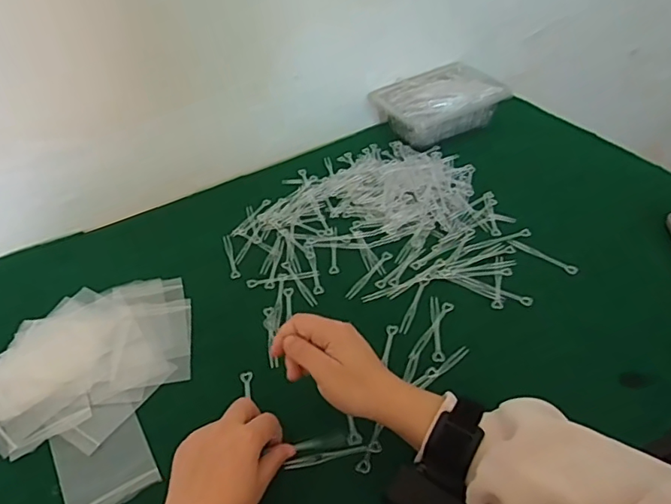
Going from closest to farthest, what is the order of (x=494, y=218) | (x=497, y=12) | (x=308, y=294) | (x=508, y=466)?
1. (x=508, y=466)
2. (x=308, y=294)
3. (x=494, y=218)
4. (x=497, y=12)

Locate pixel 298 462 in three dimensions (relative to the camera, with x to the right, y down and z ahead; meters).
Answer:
(-0.033, 0.184, 0.469)

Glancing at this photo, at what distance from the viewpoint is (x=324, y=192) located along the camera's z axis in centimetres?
76.8

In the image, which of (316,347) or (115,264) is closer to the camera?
(316,347)

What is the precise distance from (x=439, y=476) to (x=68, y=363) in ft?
1.285

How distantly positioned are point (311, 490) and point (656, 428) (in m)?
0.305

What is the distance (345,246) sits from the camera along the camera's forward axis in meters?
0.687

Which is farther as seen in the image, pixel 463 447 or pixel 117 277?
pixel 117 277

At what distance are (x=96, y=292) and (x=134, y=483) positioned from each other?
0.260 metres

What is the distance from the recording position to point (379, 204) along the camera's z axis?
0.732m

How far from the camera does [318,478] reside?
0.486 m

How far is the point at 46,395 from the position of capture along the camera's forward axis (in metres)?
0.537

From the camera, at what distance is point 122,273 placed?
2.178 feet

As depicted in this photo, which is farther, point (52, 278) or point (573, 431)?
point (52, 278)

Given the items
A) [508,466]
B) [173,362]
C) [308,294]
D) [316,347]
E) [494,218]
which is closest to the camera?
[508,466]

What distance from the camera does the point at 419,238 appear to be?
68.3 centimetres

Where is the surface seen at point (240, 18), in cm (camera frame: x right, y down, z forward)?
(-13.6, -32.4, 79.9)

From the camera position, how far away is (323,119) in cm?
85.6

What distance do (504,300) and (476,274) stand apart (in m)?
0.047

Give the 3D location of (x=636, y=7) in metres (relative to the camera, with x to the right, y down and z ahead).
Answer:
(0.545, -0.440, 1.065)

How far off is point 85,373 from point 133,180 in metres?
0.335

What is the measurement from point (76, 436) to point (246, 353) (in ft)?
0.591

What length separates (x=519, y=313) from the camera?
1.921 feet
